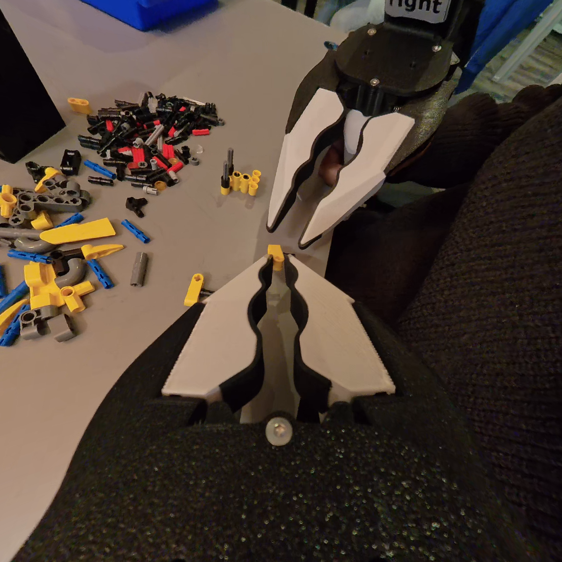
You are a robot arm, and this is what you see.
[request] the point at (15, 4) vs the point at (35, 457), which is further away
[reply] The point at (15, 4)
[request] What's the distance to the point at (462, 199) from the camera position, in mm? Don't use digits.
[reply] Two hundred twenty-four millimetres
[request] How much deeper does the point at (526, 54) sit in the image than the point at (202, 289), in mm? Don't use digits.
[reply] Two thousand one hundred eighty-eight millimetres
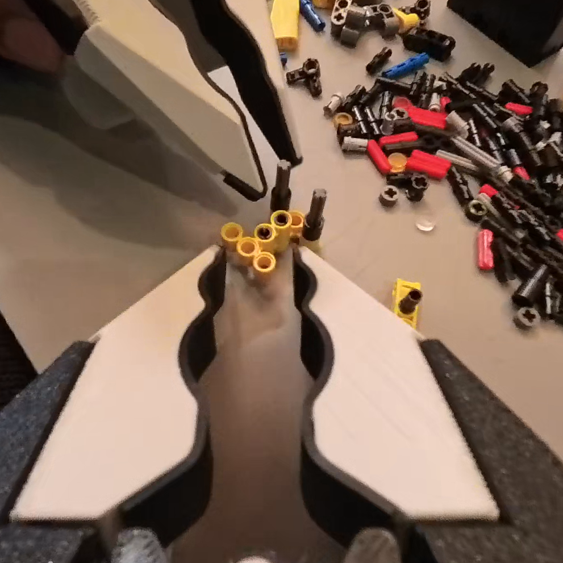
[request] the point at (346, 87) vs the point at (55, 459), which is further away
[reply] The point at (346, 87)
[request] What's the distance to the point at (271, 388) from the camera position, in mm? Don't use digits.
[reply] One hundred fifty millimetres
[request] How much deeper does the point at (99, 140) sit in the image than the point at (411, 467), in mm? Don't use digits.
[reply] One hundred twenty-two millimetres
